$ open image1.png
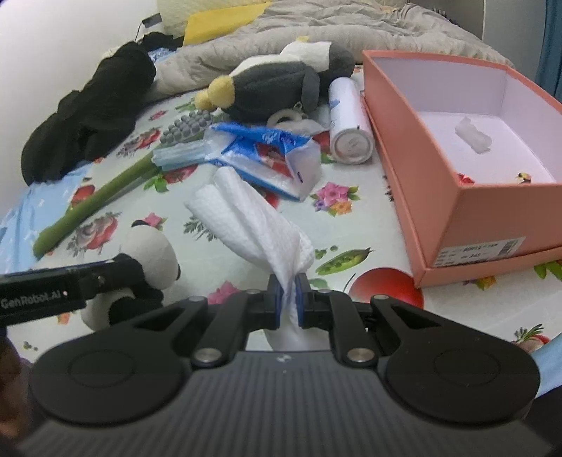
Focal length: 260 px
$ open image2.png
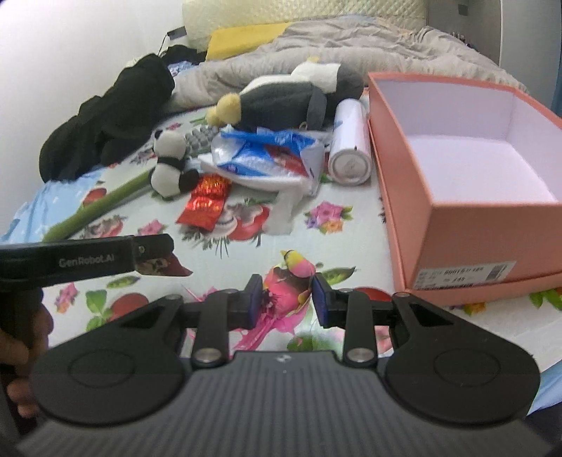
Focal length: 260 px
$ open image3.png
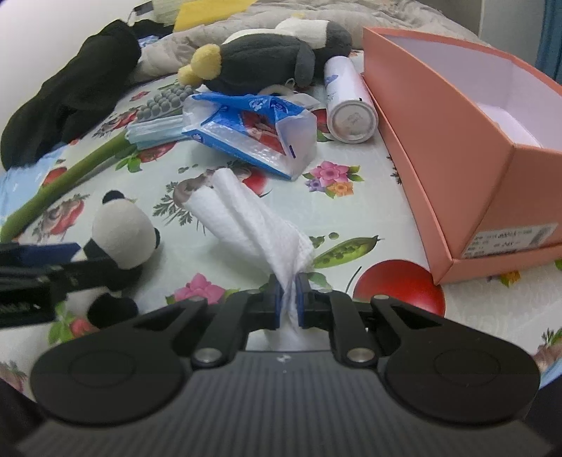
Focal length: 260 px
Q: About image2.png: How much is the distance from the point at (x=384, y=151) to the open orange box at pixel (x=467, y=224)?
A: I'd say 0.175 m.
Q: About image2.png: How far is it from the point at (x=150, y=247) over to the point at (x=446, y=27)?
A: It's about 2.309 m.
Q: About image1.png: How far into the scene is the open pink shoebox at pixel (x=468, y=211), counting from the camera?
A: That's 0.136 m.
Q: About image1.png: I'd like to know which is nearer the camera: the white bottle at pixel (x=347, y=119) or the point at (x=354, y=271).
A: The point at (x=354, y=271), it seems.
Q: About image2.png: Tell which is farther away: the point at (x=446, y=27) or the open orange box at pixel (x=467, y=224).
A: The point at (x=446, y=27).
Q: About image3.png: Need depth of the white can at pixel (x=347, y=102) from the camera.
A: 0.261 m or so.
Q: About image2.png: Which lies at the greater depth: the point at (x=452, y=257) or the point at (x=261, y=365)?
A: The point at (x=452, y=257) is further away.
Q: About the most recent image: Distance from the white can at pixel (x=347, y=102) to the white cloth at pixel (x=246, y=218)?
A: I'd say 0.192 m.
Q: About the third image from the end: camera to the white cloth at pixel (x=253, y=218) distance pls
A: Approximately 0.146 m.
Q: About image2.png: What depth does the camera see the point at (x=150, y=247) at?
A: That's 0.161 m.
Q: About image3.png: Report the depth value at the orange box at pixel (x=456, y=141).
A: 0.129 m, roughly.
